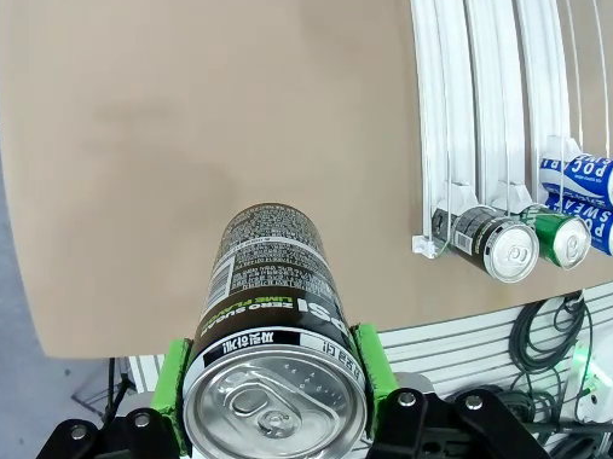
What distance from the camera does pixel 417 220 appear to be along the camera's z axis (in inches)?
19.53

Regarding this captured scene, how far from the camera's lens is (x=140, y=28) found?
41.0 cm

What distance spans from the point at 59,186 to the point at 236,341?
419 mm

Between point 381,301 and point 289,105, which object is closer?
point 289,105

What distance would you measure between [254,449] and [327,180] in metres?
0.377

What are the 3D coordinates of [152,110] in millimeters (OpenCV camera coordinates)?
(-161, -126, 432)

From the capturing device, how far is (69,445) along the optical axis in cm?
8.9

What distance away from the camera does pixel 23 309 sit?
1.319 m

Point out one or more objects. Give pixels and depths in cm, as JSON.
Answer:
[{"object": "glossy black-and-green Pepsi Zero can", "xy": [267, 352], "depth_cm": 11.0}]

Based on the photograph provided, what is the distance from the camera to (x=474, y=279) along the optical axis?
52.4 cm

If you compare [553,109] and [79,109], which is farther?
[553,109]

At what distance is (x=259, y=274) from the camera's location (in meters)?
0.149

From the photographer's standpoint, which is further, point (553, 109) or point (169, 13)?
point (553, 109)

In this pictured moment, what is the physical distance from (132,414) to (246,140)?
0.380 metres

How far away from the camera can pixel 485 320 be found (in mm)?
708

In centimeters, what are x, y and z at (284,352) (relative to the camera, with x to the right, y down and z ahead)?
(-0.5, 3.1, 11.0)

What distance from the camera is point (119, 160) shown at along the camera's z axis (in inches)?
17.28

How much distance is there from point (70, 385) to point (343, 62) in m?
1.542
